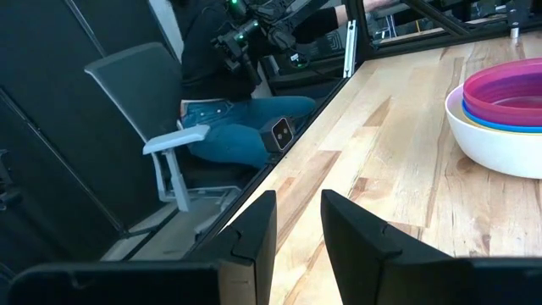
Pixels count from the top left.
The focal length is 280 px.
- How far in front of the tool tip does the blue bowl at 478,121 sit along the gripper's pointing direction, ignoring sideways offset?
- 16.9 cm from the fingertips.
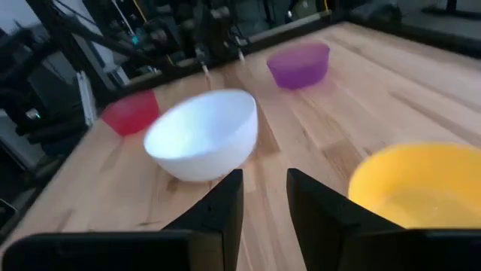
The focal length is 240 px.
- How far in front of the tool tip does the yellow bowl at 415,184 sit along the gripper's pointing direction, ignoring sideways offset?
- 9.2 cm from the fingertips.
